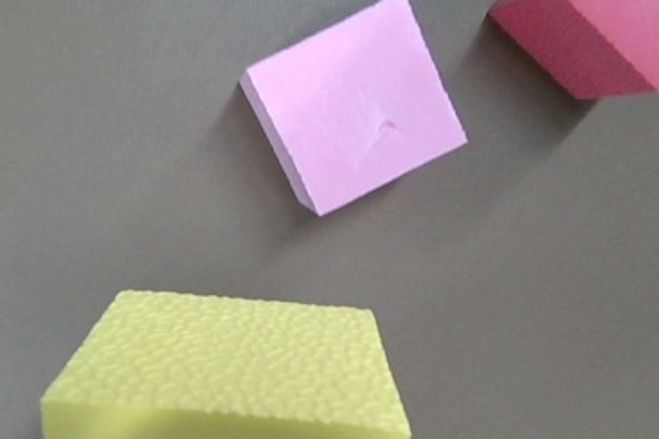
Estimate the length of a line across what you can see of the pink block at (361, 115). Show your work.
True size ~ 5.9 cm
Edges: (320, 33), (393, 179)
Apparent size = sqrt((393 - 320)**2 + (179 - 33)**2) = 163 px
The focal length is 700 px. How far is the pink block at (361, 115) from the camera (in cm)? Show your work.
Depth = focal length * true size / apparent size = 700 * 5.9 / 163 = 25.3 cm
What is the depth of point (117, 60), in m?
0.295
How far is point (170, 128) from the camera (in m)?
0.304
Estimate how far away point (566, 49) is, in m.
0.285
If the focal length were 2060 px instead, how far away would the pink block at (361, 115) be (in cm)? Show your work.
Depth = focal length * true size / apparent size = 2060 * 5.9 / 163 = 74.6 cm
